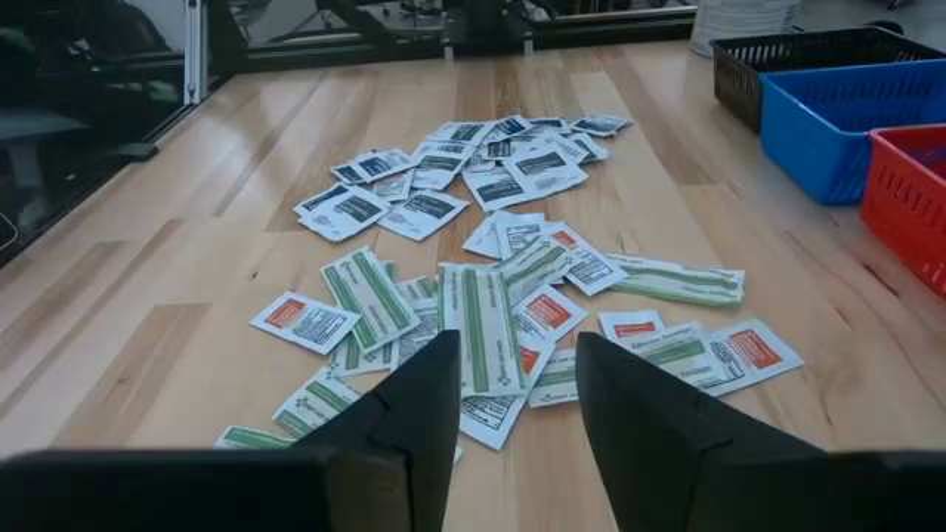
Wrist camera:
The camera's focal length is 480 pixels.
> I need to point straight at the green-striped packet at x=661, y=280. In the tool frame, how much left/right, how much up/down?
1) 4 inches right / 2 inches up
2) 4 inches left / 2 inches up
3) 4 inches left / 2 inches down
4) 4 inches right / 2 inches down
4
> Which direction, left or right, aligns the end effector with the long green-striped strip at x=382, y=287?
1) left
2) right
1
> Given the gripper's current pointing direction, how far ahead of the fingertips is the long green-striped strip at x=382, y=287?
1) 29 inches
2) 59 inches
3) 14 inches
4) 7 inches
4
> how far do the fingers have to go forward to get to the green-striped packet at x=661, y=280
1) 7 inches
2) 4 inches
1
